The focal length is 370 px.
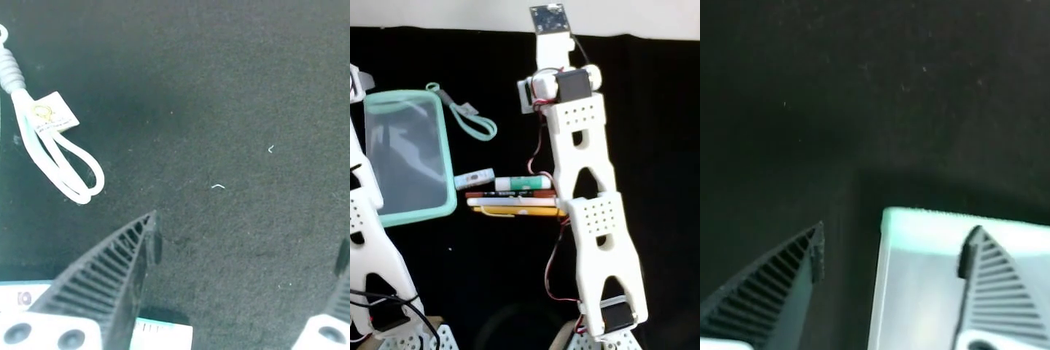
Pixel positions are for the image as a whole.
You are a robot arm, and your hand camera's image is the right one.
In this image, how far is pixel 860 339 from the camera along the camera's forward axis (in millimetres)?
199

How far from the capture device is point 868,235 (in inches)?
8.34

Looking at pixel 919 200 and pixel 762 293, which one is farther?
pixel 919 200

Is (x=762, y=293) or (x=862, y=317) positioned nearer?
(x=762, y=293)

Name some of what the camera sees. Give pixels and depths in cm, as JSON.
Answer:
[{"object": "pouch", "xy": [916, 304], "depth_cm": 20.3}]

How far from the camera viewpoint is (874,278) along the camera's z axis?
0.206m

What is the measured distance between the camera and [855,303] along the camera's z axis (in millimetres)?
203

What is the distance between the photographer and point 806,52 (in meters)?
0.239

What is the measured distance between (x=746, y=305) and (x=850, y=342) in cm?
12.2

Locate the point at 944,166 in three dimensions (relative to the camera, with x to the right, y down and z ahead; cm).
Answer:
(4.1, -0.5, 21.9)

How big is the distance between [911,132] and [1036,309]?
146mm

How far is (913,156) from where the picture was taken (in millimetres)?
221

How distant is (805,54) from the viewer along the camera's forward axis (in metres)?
0.239

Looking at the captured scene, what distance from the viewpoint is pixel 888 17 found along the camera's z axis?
24.1 centimetres

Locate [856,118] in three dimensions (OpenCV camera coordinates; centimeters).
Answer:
(-1.1, -3.5, 22.9)

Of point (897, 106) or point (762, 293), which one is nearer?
point (762, 293)

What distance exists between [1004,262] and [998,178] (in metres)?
0.115

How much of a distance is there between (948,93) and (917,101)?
0.020m
